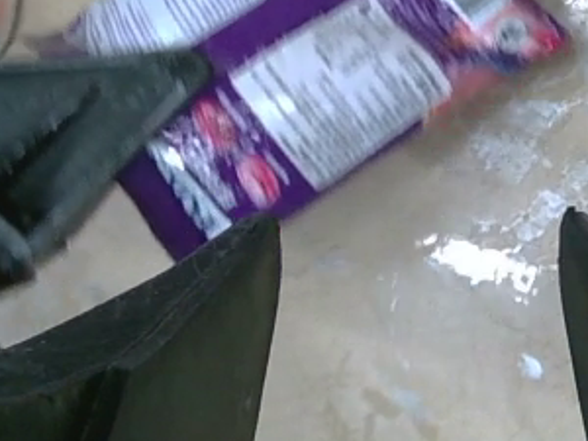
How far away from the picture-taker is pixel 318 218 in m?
0.355

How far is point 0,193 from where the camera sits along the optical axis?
0.821ft

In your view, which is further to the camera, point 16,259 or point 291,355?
point 291,355

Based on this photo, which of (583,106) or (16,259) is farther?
(583,106)

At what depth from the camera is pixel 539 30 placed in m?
0.252

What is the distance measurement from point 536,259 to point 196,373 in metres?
0.224

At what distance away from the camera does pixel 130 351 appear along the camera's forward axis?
87 mm

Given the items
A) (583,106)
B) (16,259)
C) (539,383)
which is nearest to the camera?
(16,259)

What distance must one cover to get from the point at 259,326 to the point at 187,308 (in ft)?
0.121

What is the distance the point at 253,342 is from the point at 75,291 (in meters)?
0.333

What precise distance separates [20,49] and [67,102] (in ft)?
0.739

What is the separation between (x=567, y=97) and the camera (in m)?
0.284

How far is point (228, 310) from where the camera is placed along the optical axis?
0.115 meters

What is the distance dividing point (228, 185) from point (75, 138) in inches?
1.98

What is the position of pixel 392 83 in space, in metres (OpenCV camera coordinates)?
(0.033, -0.046, 0.254)

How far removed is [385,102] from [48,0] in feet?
0.854

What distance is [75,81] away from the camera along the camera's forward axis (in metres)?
0.255

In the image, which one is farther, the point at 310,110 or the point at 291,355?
the point at 291,355

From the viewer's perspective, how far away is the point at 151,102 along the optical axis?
0.257 meters

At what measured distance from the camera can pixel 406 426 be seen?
34.0cm

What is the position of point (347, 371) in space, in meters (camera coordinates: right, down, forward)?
(0.025, 0.067, 0.354)

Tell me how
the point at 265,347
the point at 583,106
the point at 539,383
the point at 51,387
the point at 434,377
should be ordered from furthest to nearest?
the point at 434,377
the point at 539,383
the point at 583,106
the point at 265,347
the point at 51,387

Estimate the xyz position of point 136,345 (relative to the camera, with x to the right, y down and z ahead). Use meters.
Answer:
(-0.017, 0.013, 0.089)
